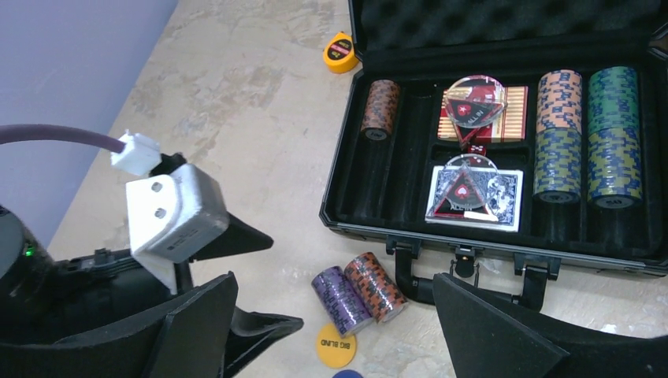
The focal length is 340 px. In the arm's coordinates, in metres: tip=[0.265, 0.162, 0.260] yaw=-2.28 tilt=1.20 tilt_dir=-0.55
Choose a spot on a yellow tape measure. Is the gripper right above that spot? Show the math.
Yellow tape measure: pixel (339, 58)
Where the gripper would land: (427, 320)
Error right in the picture: about -0.081 m
Error up in the picture: about 0.369 m
Picture right, in the arm's axes = (cos(yaw), sin(yaw)) = (cos(-2.28), sin(-2.28)) = (-0.651, -0.759)
Picture up, in the arm's axes = (-sin(yaw), cos(yaw)) = (0.759, -0.651)
Move = error right * picture right + error up * picture up = -0.081 * (-0.651, -0.759) + 0.369 * (0.759, -0.651) = (0.333, -0.179) m
Target = tip + move = (0.265, 0.162) + (0.333, -0.179) = (0.598, -0.017) m
Distance to move = sqrt(0.333^2 + (-0.179)^2) = 0.378 m
Lined up (within 0.02 m)? 0.378 >= 0.02, so no
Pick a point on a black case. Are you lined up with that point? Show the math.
Black case: pixel (428, 42)
Where the gripper would land: (427, 320)
Error right in the picture: about 0.048 m
Error up in the picture: about 0.310 m
Picture right, in the arm's axes = (cos(yaw), sin(yaw)) = (cos(-2.28), sin(-2.28)) = (-0.651, -0.759)
Picture up, in the arm's axes = (-sin(yaw), cos(yaw)) = (0.759, -0.651)
Move = error right * picture right + error up * picture up = 0.048 * (-0.651, -0.759) + 0.310 * (0.759, -0.651) = (0.204, -0.238) m
Target = tip + move = (0.265, 0.162) + (0.204, -0.238) = (0.469, -0.076) m
Distance to move = sqrt(0.204^2 + (-0.238)^2) = 0.313 m
Lined up (within 0.02 m)? 0.313 >= 0.02, so no
